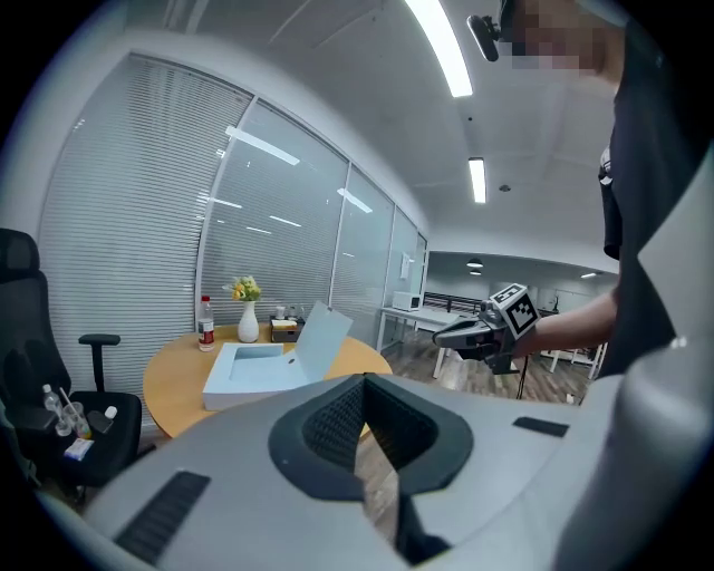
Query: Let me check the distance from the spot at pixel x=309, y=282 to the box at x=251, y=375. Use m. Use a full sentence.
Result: Measured point to point, the spot at pixel x=309, y=282 and the box at x=251, y=375 are 1.01 m apart.
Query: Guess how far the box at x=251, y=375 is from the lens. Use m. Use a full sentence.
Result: The camera's distance to the box at x=251, y=375 comes out to 0.47 m.
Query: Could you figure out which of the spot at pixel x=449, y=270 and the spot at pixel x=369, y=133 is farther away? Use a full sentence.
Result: Seen from the camera, of the spot at pixel x=449, y=270 and the spot at pixel x=369, y=133 the further one is the spot at pixel x=449, y=270.
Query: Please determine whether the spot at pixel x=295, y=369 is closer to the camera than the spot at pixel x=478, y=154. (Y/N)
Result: Y
